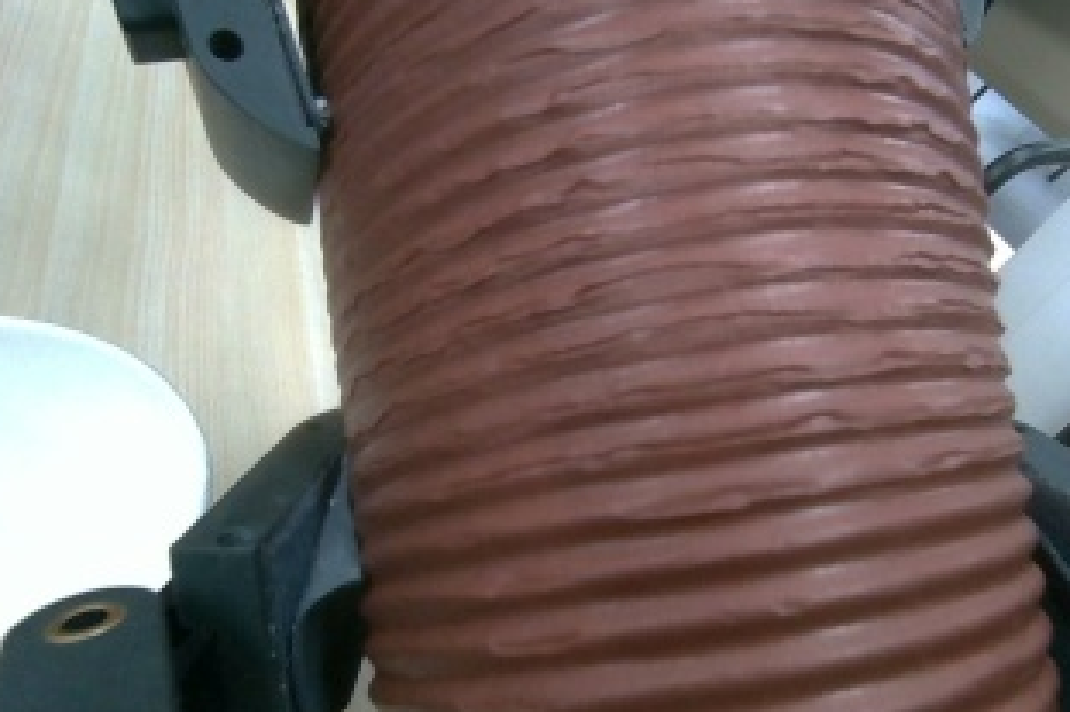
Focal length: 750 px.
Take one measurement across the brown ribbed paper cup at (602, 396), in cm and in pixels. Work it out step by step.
Physical size ≈ 6.0 cm
Edge pixels: (350, 424), (1000, 354)
Size in pixels = sqrt((1000 - 350)^2 + (424 - 354)^2) = 654 px
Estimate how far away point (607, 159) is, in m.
0.06
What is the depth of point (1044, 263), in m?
0.19
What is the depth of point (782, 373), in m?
0.06
